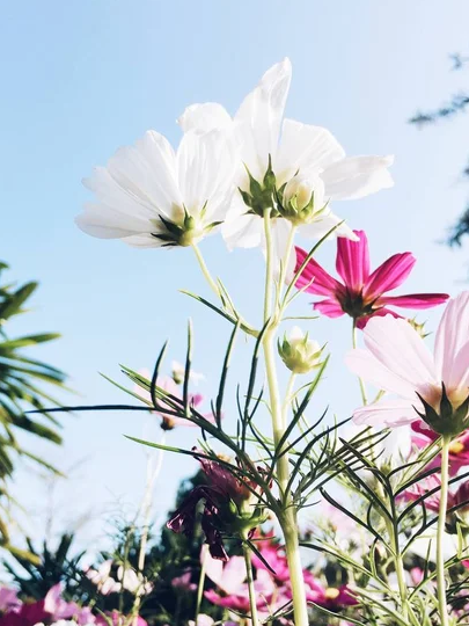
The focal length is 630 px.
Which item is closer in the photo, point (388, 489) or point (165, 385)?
point (388, 489)

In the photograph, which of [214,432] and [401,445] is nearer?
[214,432]

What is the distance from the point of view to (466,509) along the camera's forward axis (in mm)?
494

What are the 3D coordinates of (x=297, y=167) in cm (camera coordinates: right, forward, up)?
(4, 38, 9)

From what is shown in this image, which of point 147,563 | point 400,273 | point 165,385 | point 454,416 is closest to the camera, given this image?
point 454,416

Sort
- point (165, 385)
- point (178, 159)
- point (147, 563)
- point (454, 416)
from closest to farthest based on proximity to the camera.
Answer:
point (454, 416)
point (178, 159)
point (165, 385)
point (147, 563)

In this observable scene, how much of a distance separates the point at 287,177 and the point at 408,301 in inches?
5.5

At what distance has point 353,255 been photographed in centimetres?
47

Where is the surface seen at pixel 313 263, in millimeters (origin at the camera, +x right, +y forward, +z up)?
(55, 438, 35)

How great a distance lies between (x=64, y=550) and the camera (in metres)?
1.07

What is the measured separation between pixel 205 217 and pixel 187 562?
1647mm

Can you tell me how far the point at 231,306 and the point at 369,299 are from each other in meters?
0.18

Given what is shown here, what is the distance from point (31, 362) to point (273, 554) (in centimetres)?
434

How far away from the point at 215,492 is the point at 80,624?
24.5 inches

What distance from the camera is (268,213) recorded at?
0.35m

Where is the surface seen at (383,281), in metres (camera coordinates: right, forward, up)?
(0.11, 0.46, 0.02)

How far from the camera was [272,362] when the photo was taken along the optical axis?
30cm

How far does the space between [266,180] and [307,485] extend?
179 millimetres

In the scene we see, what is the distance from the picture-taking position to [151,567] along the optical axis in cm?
93

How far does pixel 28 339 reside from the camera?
501 centimetres

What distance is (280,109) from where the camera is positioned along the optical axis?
0.39 m

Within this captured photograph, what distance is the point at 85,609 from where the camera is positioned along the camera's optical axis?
2.63 feet
